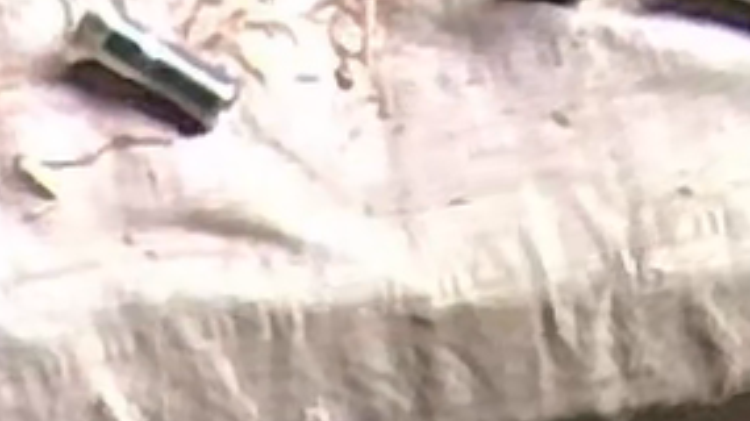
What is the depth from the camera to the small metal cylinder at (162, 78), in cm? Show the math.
Opposite edges: (72, 26), (229, 110)
True size across the line of sight ≈ 3.8 cm
Size in pixels = √((229 - 72)² + (110 - 26)²) = 178 px
Focal length ≈ 1820 px
Distance = focal length × true size / size in pixels = 1820 × 3.8 / 178 = 38.9 cm
